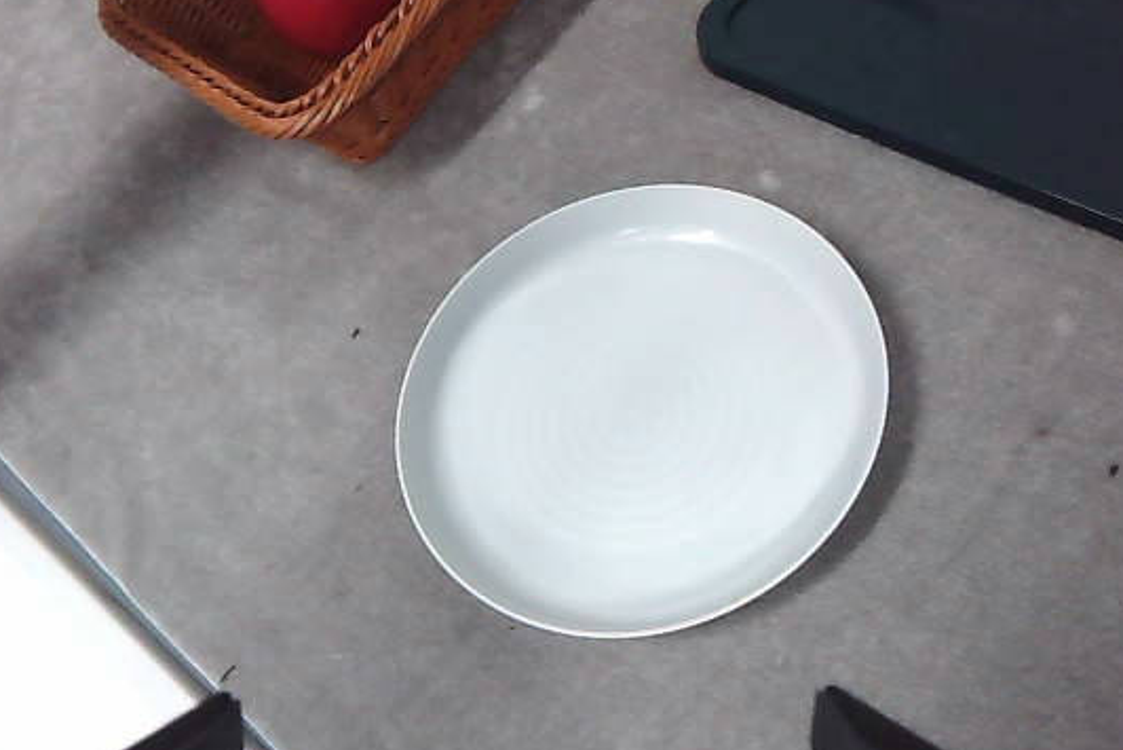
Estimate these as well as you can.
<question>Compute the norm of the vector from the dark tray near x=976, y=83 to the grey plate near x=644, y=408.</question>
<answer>17.9 cm</answer>
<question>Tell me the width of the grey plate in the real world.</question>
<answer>Just about 18.4 cm.</answer>
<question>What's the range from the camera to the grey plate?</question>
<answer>36.5 cm, roughly.</answer>
